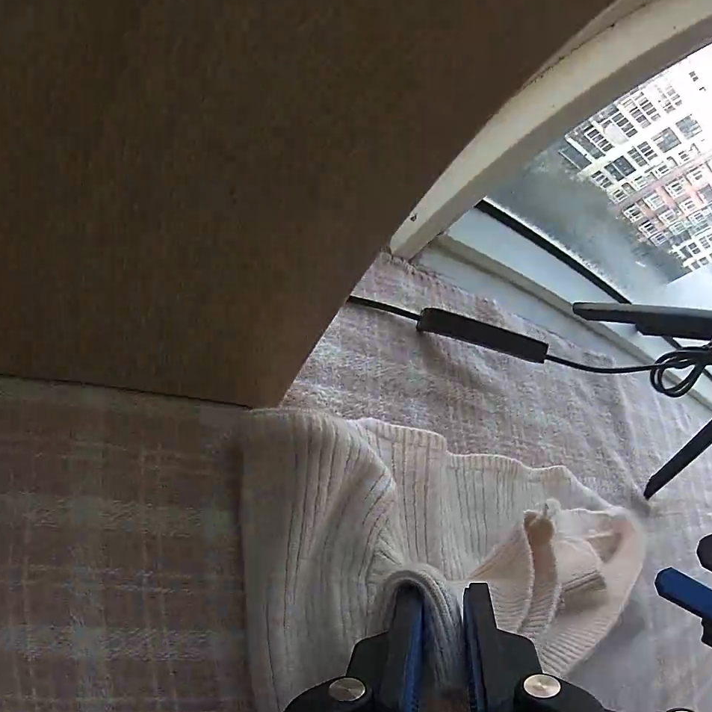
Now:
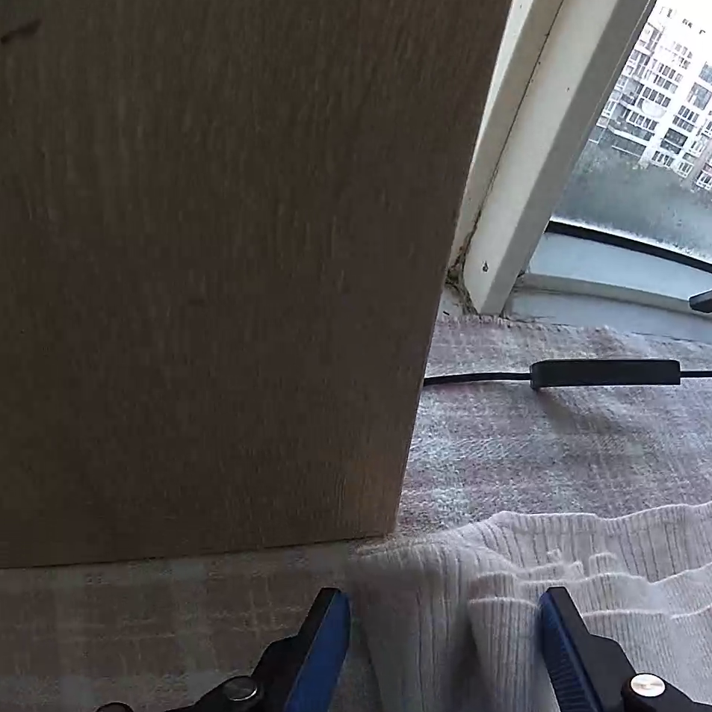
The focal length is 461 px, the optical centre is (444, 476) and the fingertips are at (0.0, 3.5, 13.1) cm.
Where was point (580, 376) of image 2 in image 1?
[460, 331]
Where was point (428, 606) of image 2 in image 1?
[304, 469]
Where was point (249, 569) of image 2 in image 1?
[148, 411]
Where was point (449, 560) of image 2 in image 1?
[329, 436]
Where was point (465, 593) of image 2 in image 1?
[335, 466]
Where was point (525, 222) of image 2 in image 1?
[463, 194]
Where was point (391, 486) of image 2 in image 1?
[289, 370]
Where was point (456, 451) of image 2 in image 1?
[342, 359]
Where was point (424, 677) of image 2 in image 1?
[288, 530]
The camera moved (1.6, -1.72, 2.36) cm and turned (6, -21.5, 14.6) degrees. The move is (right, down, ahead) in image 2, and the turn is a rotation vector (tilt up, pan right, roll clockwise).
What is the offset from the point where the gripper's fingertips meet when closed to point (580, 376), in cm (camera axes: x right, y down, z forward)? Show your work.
Match in image 1: (460, 331)
Lens distortion: too large to triangulate
Estimated depth ≈ 19.2 cm
Right of the camera ≈ 6.0 cm
Down from the camera ≈ -4.4 cm
Offset = (right, down, depth) − fingertips = (6.0, -4.4, 19.2) − (0.0, 3.5, 13.1) = (6.0, -7.9, 6.1) cm
Between the fingers? no
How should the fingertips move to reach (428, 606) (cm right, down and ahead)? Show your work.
Match in image 1: (304, 469)
Lens distortion: small
Corrected for the turn = (304, 469) rotated by (-6, 21.5, -14.6) degrees = (488, 529)
Disparity in y = 529 − 606 = -77 px
Pixels from centre = 529 − 476 = 53 px
Depth = (focal length × move down − pixels from centre × move ahead) ÷ disparity = (461 × (-1.72) − 53 × 2.36) ÷ (-77) = (-792.92 − 125.08) ÷ (-77) = -918 ÷ (-77) = 11.9 cm
Right of the camera = (x − centre x) × depth ÷ focal length = (428 − 444) × 11.9 ÷ 461 = -0.4 cm
Down from the camera = (y − centre y) × depth ÷ focal length = (606 − 476) × 11.9 ÷ 461 = 3.4 cm
Offset = (right, down, depth) − fingertips = (-0.4, 3.4, 11.9) − (0.0, 3.5, 13.1) = (-0.4, -0.1, -1.2) cm
Between the fingers? yes
